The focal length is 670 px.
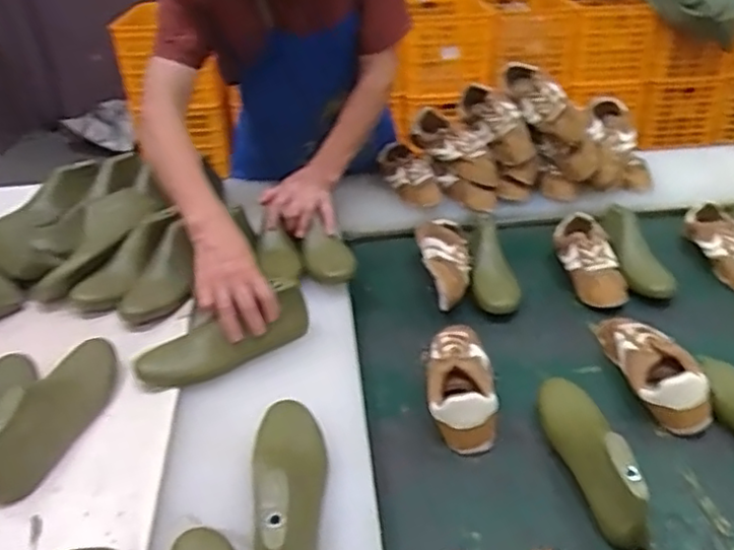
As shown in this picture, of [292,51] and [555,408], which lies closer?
[555,408]

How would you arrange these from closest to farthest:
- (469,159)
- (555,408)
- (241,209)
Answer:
(555,408), (241,209), (469,159)

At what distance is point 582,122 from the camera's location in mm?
1287

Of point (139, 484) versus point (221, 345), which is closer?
point (139, 484)

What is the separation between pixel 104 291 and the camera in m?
1.02

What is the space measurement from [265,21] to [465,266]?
20.86 inches

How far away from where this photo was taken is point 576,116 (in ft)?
4.21

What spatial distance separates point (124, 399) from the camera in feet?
2.79

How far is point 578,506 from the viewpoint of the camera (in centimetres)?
76.0

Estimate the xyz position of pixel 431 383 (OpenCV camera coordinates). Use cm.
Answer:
(8.6, 14.2, 87.7)

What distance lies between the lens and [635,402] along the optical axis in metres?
0.89

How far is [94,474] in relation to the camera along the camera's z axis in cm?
76.4

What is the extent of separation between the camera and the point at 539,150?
1.36 meters

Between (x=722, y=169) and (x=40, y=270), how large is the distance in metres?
1.38

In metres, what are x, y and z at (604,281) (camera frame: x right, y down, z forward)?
(0.401, 0.011, 1.112)

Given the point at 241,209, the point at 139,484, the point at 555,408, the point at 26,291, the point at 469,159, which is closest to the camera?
the point at 139,484

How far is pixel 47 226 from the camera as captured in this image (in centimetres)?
118.3

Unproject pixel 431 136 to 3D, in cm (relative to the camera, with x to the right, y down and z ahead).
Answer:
(13.5, -28.8, 138.5)

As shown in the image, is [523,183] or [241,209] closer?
[241,209]

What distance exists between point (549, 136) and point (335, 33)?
0.48 metres

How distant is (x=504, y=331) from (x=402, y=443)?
28.9cm

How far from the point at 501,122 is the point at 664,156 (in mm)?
419

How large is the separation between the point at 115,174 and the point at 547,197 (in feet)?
2.67
